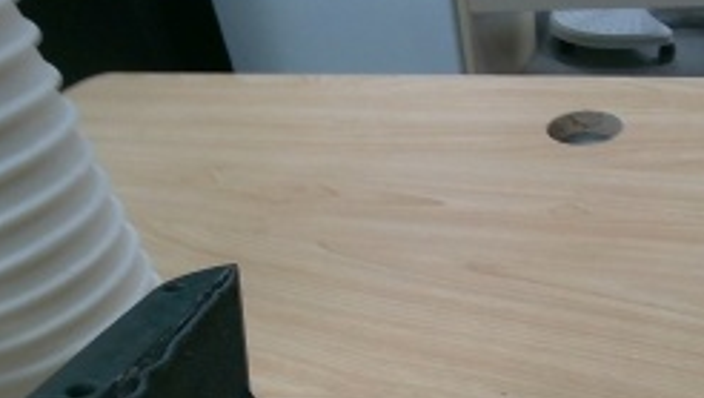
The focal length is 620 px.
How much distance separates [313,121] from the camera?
19.77 inches

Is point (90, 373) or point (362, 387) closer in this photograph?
point (90, 373)

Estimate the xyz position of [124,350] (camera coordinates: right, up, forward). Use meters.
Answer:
(-0.026, -0.018, 0.074)

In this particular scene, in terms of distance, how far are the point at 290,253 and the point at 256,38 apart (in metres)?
1.693

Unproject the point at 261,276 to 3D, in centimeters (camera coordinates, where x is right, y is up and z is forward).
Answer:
(-4.7, -4.2, 34.0)

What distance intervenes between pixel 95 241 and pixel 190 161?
260 mm

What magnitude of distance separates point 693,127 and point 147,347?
0.383 m

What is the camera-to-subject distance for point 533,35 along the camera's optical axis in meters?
2.054

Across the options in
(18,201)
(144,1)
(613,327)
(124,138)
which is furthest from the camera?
(144,1)

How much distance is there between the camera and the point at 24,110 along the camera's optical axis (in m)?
0.208

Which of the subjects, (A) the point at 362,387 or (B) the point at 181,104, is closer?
(A) the point at 362,387

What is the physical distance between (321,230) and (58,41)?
3.960 ft

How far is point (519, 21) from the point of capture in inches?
75.18

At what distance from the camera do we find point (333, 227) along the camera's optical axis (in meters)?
0.366

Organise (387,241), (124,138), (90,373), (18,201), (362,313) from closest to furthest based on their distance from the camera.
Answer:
(90,373)
(18,201)
(362,313)
(387,241)
(124,138)

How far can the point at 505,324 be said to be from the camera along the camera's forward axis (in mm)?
265

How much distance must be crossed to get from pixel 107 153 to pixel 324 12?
133.1 centimetres

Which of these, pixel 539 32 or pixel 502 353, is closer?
pixel 502 353

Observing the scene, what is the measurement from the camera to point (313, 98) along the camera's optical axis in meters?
0.546

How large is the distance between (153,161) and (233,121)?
73 millimetres

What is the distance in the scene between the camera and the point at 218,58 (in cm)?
172.0

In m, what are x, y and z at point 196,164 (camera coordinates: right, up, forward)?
(-0.112, 0.024, 0.483)

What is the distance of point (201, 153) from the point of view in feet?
1.633
